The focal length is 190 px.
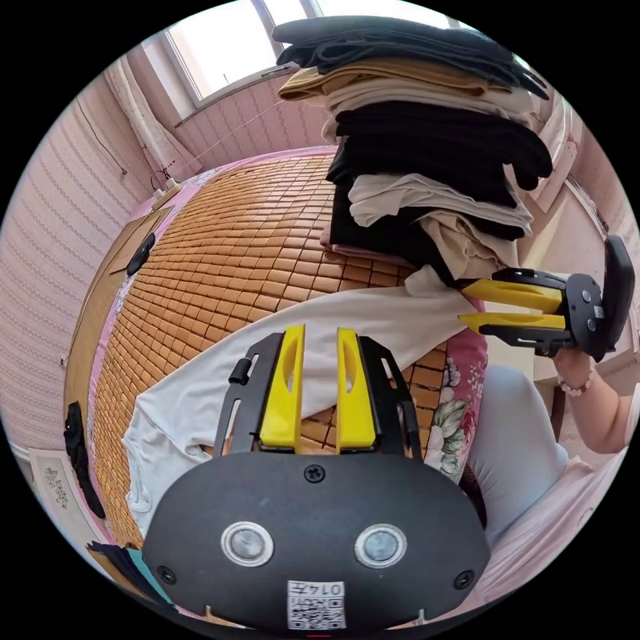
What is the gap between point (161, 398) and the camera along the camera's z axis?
284mm

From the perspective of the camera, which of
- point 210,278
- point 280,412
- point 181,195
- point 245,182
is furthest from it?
point 181,195

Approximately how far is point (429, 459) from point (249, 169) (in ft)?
3.232

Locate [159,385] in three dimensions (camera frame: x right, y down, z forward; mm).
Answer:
(-342, 124, 295)

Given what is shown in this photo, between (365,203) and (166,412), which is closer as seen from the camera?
(365,203)

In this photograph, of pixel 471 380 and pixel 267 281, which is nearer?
pixel 471 380

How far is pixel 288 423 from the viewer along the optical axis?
6.6cm

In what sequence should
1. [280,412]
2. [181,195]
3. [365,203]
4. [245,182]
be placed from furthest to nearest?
[181,195] → [245,182] → [365,203] → [280,412]

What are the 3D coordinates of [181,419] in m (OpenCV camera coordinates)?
(-0.255, 0.169, 0.260)

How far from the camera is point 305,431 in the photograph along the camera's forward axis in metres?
0.233

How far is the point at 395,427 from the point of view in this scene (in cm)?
6.4

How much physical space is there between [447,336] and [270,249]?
0.356m

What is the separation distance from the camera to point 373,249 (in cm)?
26.3

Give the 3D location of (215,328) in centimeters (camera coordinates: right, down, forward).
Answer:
(-20.0, 0.3, 31.8)

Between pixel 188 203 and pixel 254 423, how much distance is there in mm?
951

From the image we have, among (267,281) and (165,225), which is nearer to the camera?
(267,281)

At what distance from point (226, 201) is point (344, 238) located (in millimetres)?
501

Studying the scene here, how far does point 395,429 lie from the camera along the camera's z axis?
0.207 feet

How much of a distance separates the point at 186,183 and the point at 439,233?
1.288 meters

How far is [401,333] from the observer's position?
0.817 ft

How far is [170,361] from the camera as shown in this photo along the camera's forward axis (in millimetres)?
318

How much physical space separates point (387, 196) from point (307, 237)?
197 millimetres

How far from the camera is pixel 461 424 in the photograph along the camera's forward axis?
0.661 feet
